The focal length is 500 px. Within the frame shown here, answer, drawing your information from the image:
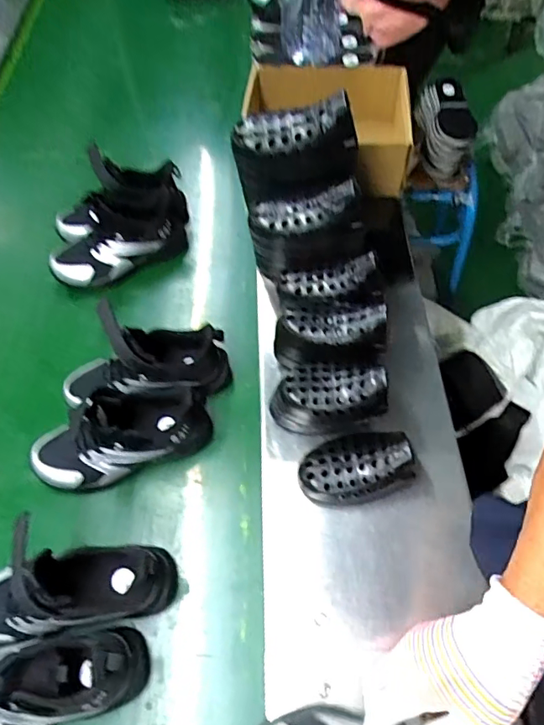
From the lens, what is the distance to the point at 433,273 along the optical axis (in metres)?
1.459

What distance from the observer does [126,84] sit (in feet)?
3.975

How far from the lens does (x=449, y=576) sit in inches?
20.48

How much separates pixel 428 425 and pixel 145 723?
0.438 metres

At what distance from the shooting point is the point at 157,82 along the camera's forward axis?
1205 millimetres

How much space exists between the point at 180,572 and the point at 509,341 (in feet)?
2.832

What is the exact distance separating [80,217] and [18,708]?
2.104 feet

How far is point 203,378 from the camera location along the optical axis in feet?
2.147

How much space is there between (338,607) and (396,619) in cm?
5.9

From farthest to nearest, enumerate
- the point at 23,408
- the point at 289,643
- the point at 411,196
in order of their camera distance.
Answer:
the point at 411,196 → the point at 23,408 → the point at 289,643

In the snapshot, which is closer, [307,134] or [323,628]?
[323,628]

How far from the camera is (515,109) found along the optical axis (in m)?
1.746

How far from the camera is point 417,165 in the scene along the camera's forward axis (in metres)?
1.010

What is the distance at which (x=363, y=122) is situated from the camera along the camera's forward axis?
1010mm

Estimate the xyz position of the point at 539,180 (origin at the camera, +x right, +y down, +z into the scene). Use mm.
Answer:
(850, -578, 1586)

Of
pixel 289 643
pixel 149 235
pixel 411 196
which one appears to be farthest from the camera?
pixel 411 196

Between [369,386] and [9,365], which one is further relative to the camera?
[9,365]

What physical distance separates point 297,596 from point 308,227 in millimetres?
427

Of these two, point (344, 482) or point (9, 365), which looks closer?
point (344, 482)

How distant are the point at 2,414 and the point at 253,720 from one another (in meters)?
0.480

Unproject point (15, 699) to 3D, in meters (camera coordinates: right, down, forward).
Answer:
(-0.227, 0.298, 0.441)

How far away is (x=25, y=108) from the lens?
3.448 feet

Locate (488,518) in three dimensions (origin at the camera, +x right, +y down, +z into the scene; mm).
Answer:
(205, 149, 474)
